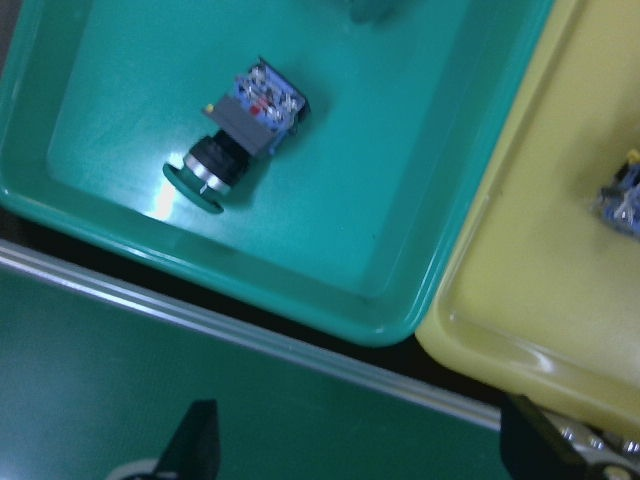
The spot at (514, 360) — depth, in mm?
253 millimeters

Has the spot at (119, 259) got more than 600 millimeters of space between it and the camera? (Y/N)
N

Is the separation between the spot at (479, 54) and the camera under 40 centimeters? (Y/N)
Y

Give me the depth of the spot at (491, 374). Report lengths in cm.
24.7 centimeters

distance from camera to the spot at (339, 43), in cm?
25.1 centimeters

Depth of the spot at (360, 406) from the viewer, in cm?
20.7 centimeters

